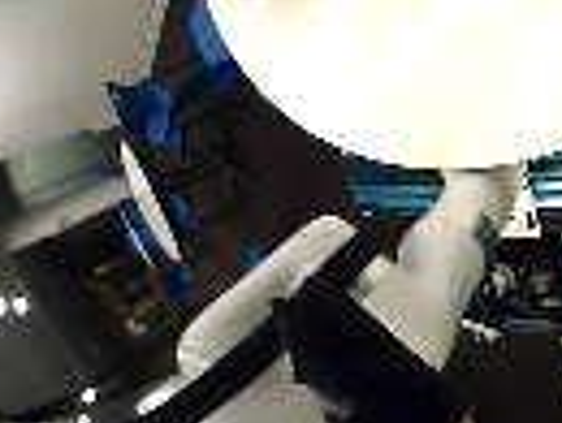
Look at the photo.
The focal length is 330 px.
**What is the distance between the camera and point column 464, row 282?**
285 millimeters

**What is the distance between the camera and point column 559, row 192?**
345 millimeters

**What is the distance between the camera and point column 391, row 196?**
608 millimeters

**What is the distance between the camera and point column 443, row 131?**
377 millimeters

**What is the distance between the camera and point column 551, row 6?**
192 millimeters

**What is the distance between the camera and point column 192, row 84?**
1051 millimeters

